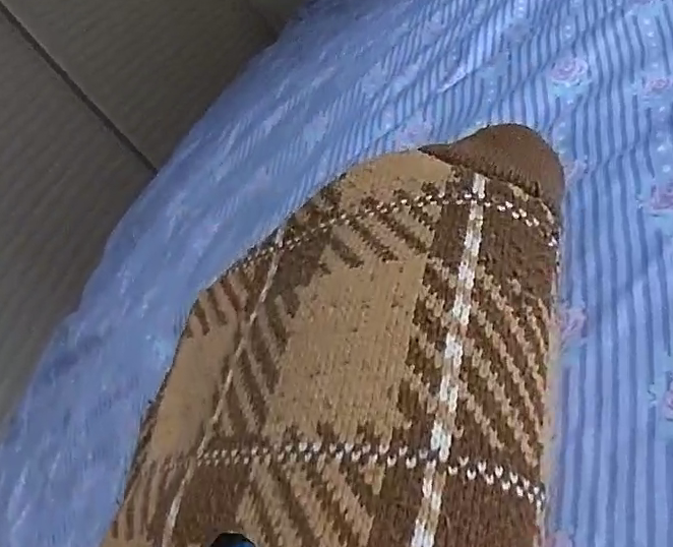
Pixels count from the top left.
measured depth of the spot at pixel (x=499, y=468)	15.2 cm
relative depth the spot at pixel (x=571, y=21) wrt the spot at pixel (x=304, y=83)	-33.5 cm
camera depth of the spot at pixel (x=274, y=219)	46.7 cm
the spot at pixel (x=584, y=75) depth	31.6 cm
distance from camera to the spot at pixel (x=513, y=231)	20.2 cm
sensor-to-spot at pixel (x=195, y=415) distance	21.6 cm
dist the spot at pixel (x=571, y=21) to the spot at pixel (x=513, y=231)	24.8 cm
